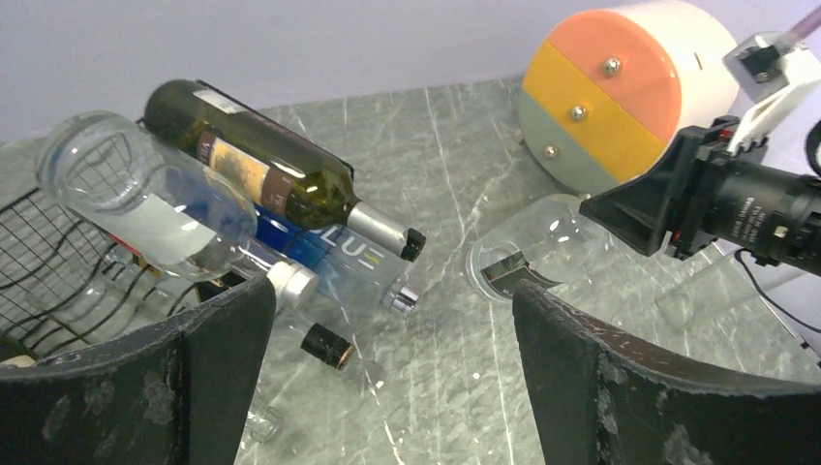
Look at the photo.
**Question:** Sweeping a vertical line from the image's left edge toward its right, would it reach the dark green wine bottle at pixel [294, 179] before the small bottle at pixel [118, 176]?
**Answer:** no

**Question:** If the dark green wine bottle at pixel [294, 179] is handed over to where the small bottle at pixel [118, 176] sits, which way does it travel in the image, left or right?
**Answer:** left

